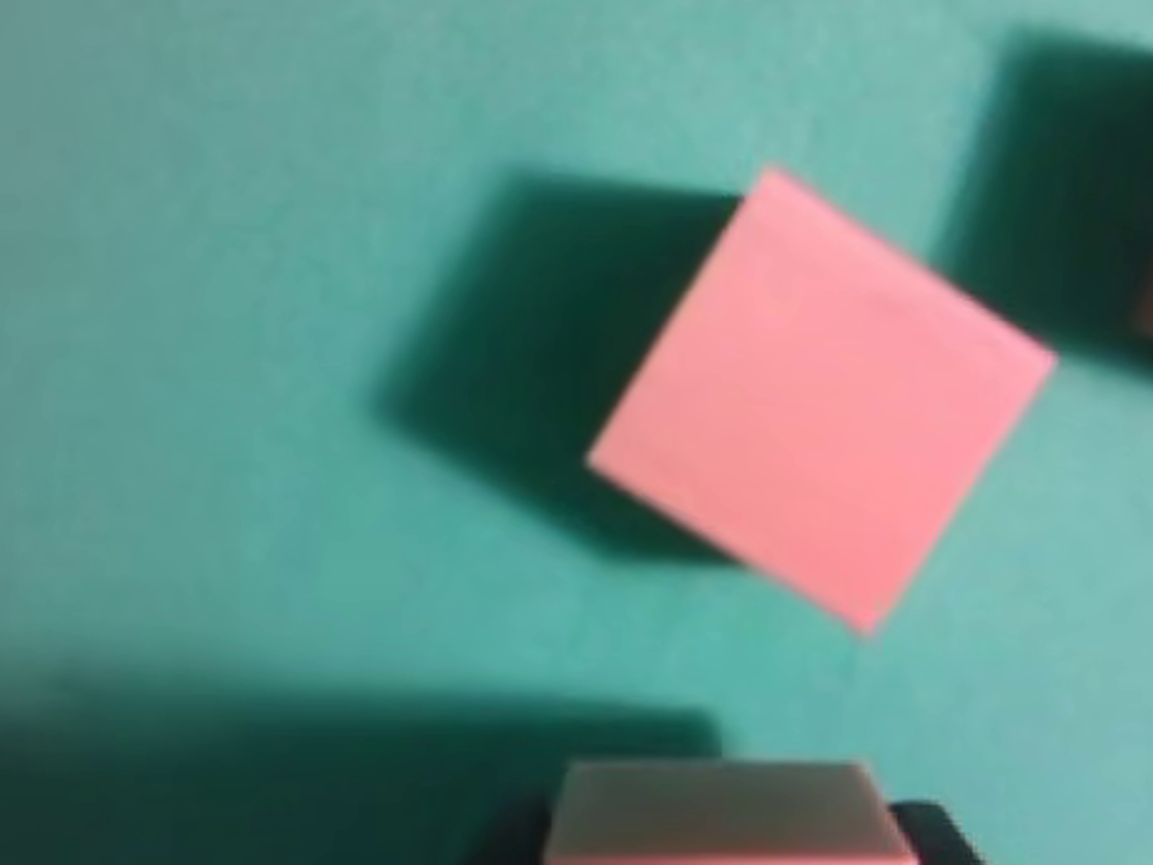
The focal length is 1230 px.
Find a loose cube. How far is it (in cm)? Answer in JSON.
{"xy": [825, 394], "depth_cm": 11.0}
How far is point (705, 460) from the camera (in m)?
0.110
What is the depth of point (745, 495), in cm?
11.1
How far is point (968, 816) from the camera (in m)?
0.147
